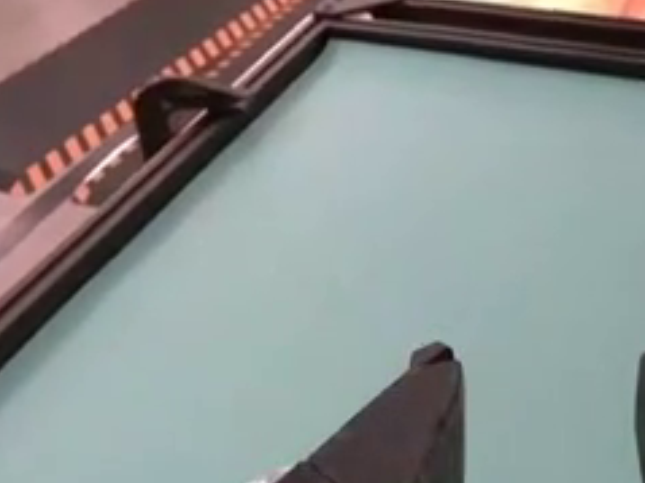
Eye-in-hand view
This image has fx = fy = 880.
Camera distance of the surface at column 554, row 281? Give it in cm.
Roughly 47.6cm
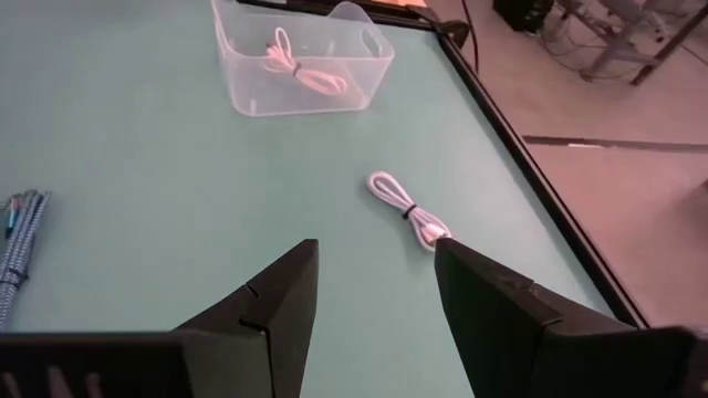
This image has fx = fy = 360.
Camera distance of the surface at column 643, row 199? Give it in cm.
Roughly 197.4cm
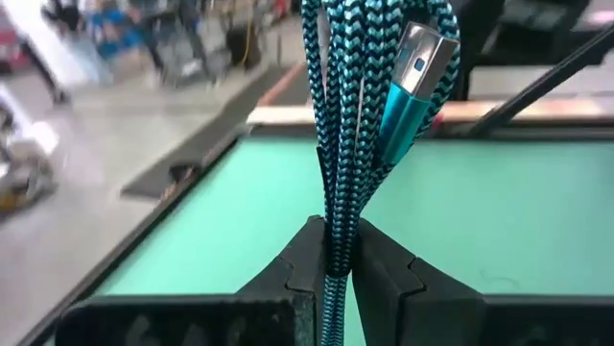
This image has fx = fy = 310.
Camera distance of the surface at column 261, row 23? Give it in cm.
Roughly 450.4cm
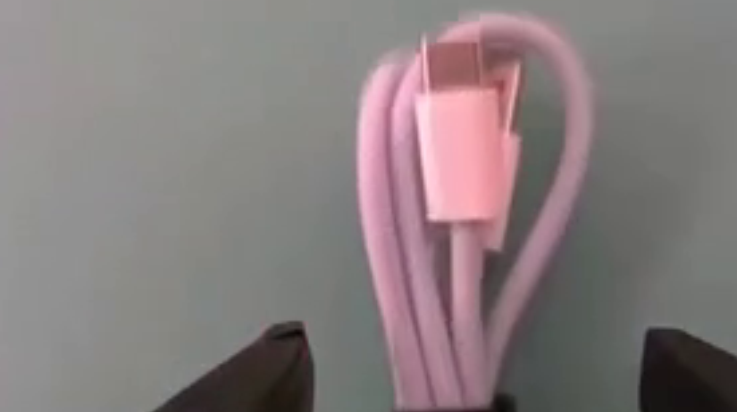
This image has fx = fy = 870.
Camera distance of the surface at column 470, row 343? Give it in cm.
Roughly 11.8cm
